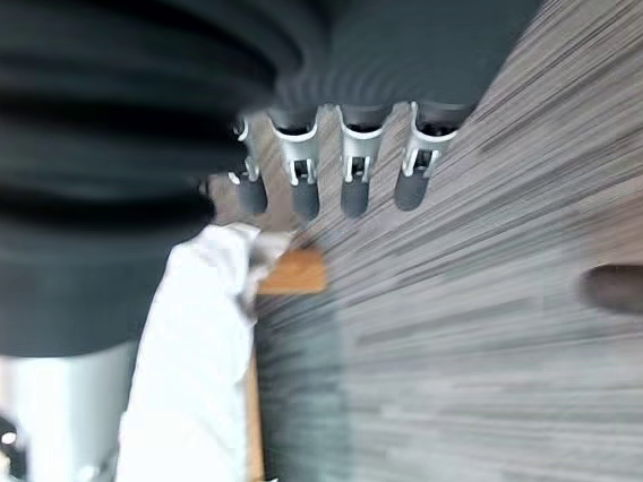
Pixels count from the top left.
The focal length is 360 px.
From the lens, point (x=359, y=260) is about 40.9in away.
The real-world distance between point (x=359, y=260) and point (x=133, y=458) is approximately 28.8in.
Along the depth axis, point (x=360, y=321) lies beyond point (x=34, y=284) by 37.6in.
